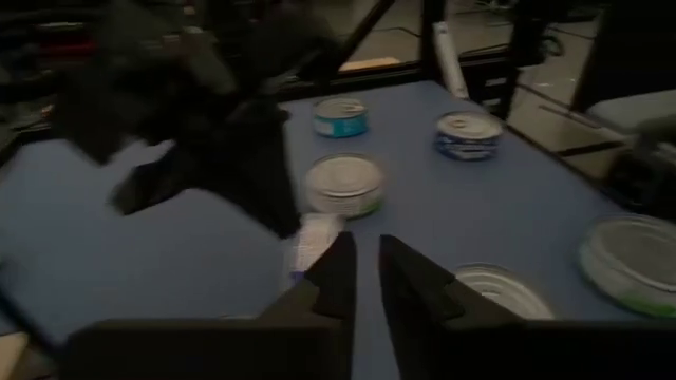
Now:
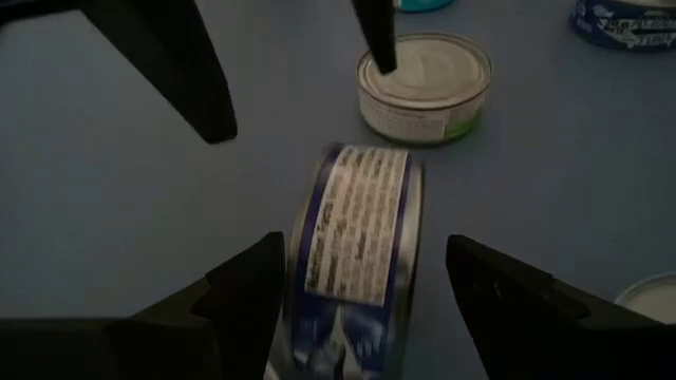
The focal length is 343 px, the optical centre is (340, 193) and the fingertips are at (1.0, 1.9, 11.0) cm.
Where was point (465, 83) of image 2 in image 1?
[368, 181]
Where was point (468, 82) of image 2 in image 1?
[370, 181]
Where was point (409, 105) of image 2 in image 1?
[337, 195]
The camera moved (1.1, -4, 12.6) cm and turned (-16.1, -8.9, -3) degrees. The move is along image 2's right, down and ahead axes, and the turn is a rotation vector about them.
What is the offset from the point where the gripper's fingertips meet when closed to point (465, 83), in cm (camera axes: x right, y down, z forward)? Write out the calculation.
Same point in image 1: (368, 181)
Lens distortion: small
Corrected for the turn = (368, 181) rotated by (16.1, 8.9, 3) degrees = (429, 82)
Disparity in x = 429 − 465 = -36 px
Pixels from centre = 429 − 340 = 89 px
Depth = (focal length × move right − pixels from centre × move ahead) / disparity = (343 × 1.1 − 89 × 12.6) / (-36) = (377.3 − 1121.4) / (-36) = -744.1 / (-36) = 20.7 cm
Right of the camera = (x − centre x) × depth / focal length = (465 − 340) × 20.7 / 343 = 7.5 cm
Down from the camera = (y − centre y) × depth / focal length = (83 − 193) × 20.7 / 343 = -6.6 cm
Offset = (right, down, depth) − fingertips = (7.5, -6.6, 20.7) − (1.0, 1.9, 11.0) = (6.5, -8.5, 9.7) cm
If I closed now, would that point be between the fingertips? no
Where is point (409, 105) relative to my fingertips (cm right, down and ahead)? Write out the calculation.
Same point in image 1: (337, 195)
Lens distortion: small
Corrected for the turn = (337, 195) rotated by (16.1, 8.9, 3) degrees = (394, 97)
Disparity in x = 394 − 409 = -15 px
Pixels from centre = 394 − 340 = 54 px
Depth = (focal length × move right − pixels from centre × move ahead) / disparity = (343 × 1.1 − 54 × 12.6) / (-15) = (377.3 − 680.4) / (-15) = -303.1 / (-15) = 20.2 cm
Right of the camera = (x − centre x) × depth / focal length = (409 − 340) × 20.2 / 343 = 4.1 cm
Down from the camera = (y − centre y) × depth / focal length = (105 − 193) × 20.2 / 343 = -5.2 cm
Offset = (right, down, depth) − fingertips = (4.1, -5.2, 20.2) − (1.0, 1.9, 11.0) = (3.1, -7.1, 9.2) cm
If I closed now, would that point be between the fingertips? no
